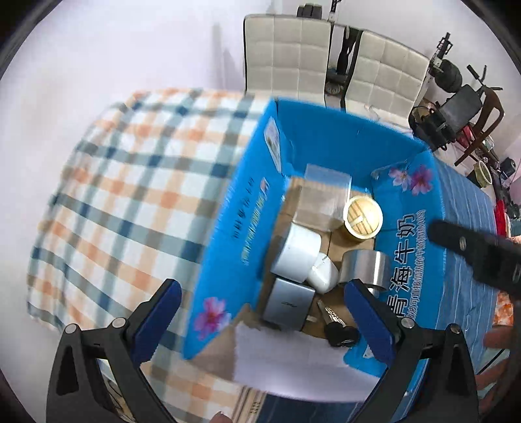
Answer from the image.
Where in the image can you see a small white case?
[323, 277]

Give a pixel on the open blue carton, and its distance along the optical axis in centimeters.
[234, 211], 20.4 cm

